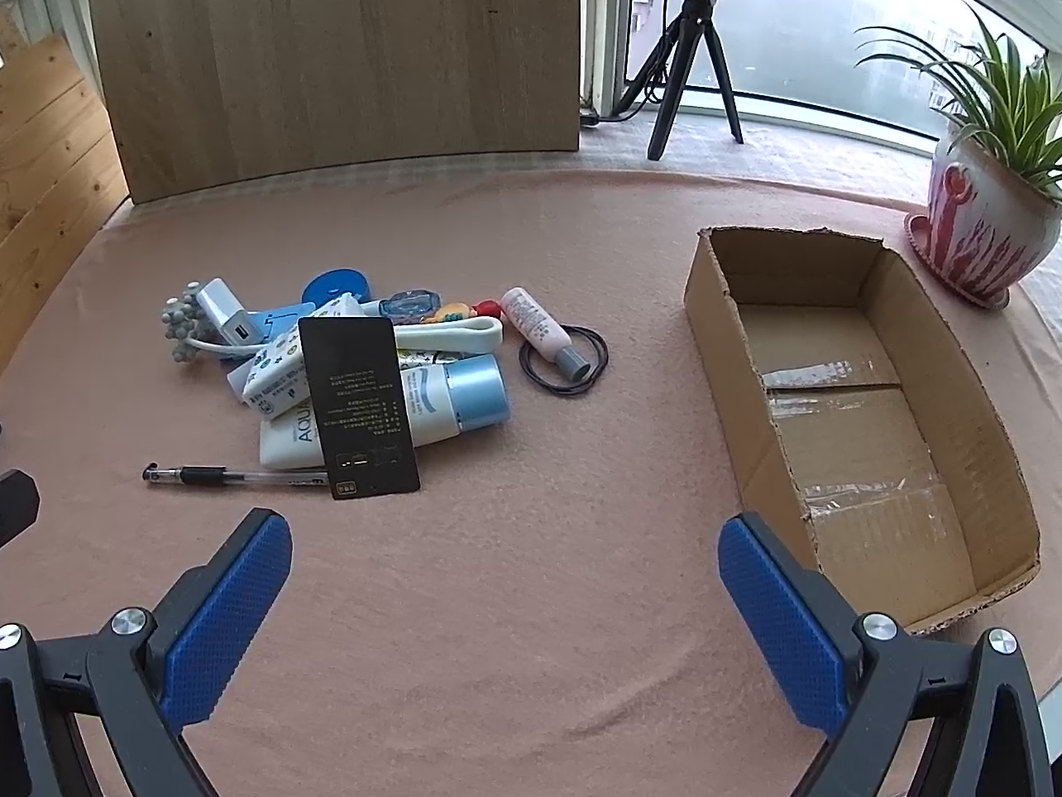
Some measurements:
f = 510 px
Operator: If the camera swivels sideways, in which direction, right or left, does the black card @ 351,357 get centred before it is lost?
Robot: left
Operator: With x growing to the right, is centre_x minus the black card @ 351,357's x greater than zero?
Robot: yes
